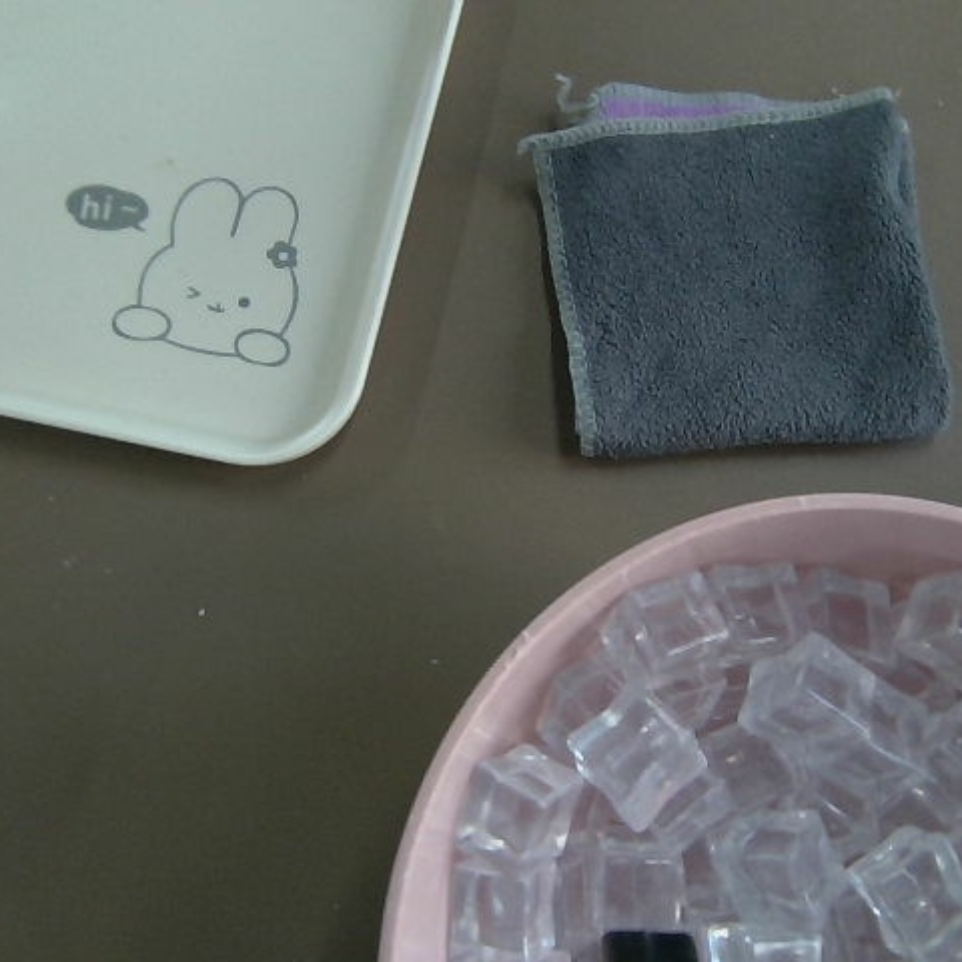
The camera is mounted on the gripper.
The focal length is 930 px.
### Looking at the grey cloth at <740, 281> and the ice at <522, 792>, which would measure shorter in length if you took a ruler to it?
The ice.

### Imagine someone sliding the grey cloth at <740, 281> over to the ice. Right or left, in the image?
Left.

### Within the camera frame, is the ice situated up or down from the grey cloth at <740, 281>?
Down.

